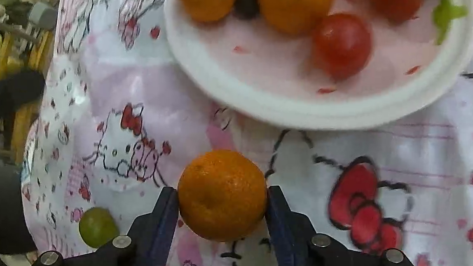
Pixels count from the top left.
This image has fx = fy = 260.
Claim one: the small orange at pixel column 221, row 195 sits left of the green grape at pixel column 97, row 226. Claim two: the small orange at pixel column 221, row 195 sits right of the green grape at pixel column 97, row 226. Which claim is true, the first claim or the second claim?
The second claim
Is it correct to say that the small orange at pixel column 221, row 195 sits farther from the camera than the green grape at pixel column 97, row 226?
No
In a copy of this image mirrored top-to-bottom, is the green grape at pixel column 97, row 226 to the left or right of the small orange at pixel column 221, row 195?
Left
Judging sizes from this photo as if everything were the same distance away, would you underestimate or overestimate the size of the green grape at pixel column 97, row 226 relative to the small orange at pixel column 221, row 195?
Underestimate
